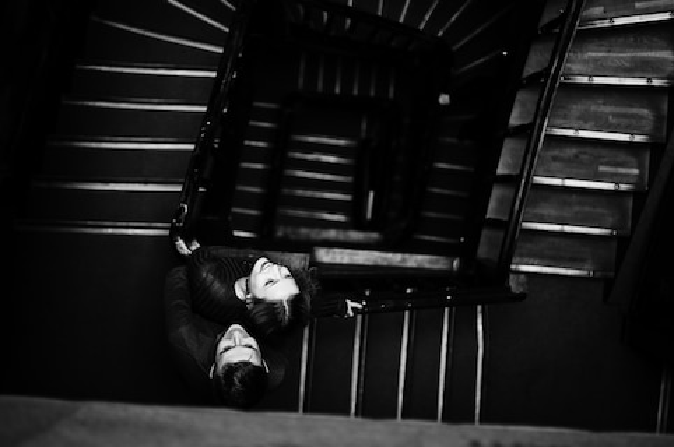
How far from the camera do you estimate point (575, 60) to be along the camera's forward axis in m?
4.17

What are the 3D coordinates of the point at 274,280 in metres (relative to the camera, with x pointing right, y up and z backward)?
(-0.32, -0.29, -3.01)

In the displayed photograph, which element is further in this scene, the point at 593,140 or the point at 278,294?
the point at 593,140

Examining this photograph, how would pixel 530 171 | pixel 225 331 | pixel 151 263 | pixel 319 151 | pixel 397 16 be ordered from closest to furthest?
pixel 225 331 → pixel 530 171 → pixel 151 263 → pixel 397 16 → pixel 319 151

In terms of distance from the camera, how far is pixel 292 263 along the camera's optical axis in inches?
148

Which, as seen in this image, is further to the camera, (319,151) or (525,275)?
(319,151)

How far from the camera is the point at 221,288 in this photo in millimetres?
3142

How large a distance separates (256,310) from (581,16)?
2.76 metres

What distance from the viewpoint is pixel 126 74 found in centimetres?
478

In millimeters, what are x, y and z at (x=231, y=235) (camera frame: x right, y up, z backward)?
(-925, -103, -5046)

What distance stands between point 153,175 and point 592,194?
136 inches

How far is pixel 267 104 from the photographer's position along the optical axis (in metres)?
6.41

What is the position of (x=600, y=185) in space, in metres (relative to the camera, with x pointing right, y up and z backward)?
(1.92, 0.28, -4.32)

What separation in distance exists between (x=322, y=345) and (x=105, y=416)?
3.17 metres

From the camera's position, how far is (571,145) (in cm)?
433

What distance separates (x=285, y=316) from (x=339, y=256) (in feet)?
7.31

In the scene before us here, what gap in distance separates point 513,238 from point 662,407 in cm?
192

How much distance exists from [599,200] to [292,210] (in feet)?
11.5

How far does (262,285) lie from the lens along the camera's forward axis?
300 cm

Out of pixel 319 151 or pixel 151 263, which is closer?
pixel 151 263

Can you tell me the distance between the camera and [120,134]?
4732mm

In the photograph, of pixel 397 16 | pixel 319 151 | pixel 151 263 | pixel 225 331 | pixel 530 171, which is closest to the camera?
pixel 225 331

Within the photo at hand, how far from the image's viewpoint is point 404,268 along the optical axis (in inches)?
205
